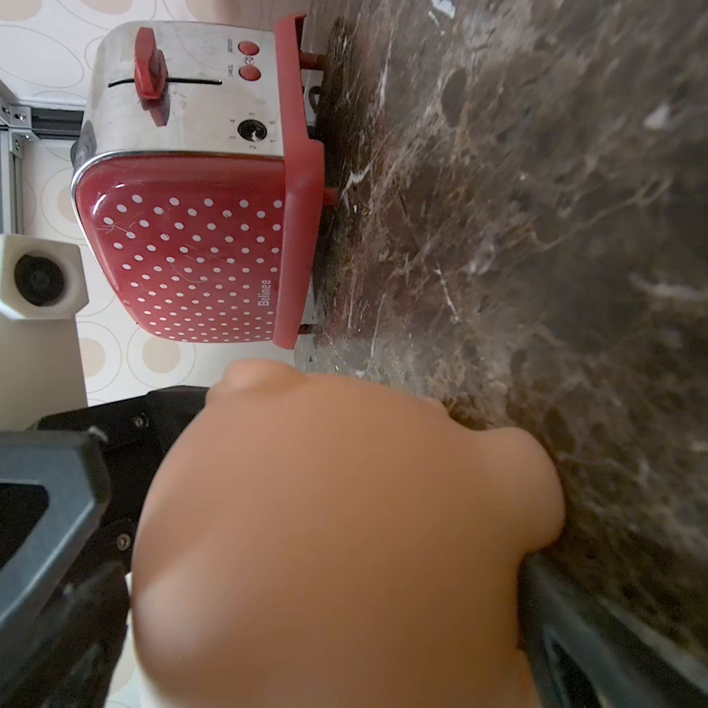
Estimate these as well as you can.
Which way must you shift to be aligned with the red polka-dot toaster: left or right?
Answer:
Left.
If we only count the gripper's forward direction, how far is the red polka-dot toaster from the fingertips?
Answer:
22.7 cm.
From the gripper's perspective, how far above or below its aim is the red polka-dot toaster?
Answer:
Up 7.9 cm.
